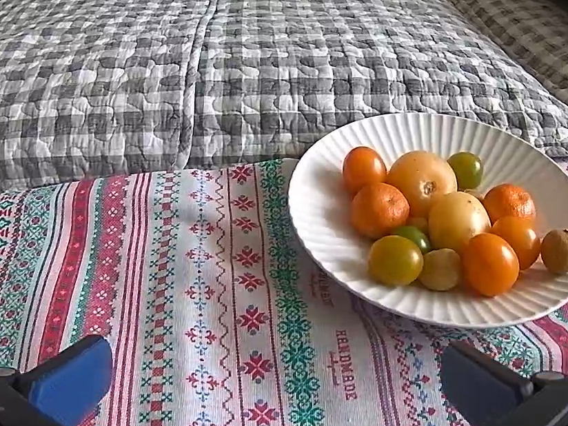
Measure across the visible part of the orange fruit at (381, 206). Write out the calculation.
Actual size ~ 3.7 cm
Edges: (353, 225), (401, 193)
Size in pixels = sqrt((401 - 353)**2 + (225 - 193)**2) = 58 px
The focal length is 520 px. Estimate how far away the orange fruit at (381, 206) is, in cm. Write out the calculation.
Distance = focal length * actual size / size in pixels = 520 * 3.7 / 58 = 33.2 cm
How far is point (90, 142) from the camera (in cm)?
38.7
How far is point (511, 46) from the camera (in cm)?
57.8
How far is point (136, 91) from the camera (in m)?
0.40
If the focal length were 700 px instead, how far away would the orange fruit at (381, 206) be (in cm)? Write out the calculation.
Distance = focal length * actual size / size in pixels = 700 * 3.7 / 58 = 44.7 cm
